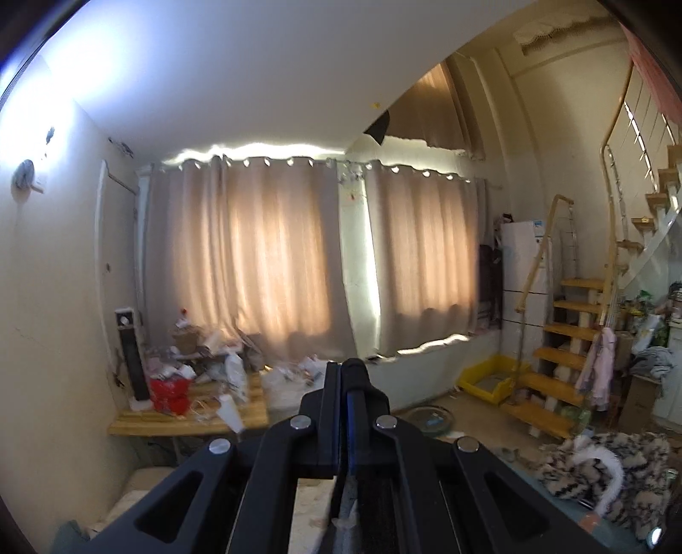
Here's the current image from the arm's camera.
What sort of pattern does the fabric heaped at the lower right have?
It has a blotchy, dark-and-light pattern that looks a bit like an animal print.

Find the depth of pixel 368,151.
About 1.88 m.

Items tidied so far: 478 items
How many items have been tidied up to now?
So far, 478 items have been tidied.

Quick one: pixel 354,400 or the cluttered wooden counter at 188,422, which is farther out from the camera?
The cluttered wooden counter at 188,422.

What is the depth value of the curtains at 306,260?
About 1.78 m.

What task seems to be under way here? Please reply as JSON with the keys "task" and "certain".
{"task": "unclear, possibly tidying a cluttered room", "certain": false}

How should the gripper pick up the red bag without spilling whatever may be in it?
Grip it gently near the top and lift it slowly, keeping it upright.

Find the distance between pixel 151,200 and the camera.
About 1.37 m.

